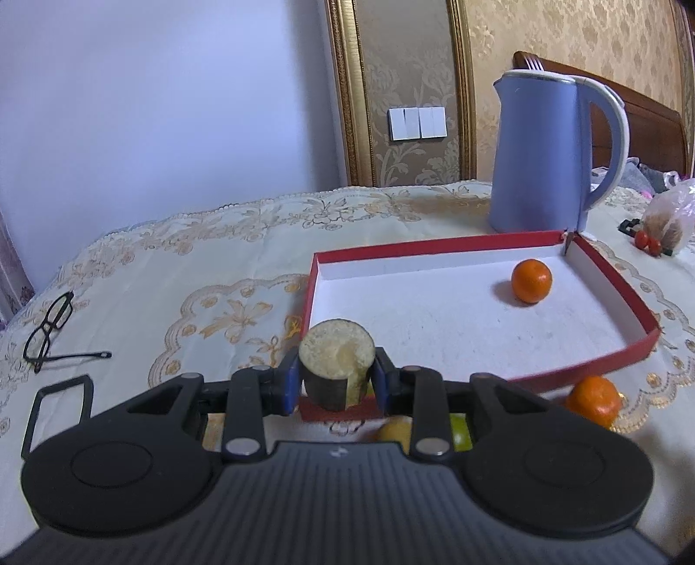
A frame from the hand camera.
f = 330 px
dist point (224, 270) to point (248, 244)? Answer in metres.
about 0.069 m
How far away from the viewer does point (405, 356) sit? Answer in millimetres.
about 253 mm
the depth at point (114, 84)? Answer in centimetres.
about 64.4 cm
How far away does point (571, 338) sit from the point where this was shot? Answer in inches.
about 9.2 in
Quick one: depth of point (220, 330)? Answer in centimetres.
about 30.7 cm
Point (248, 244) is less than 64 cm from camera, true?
yes
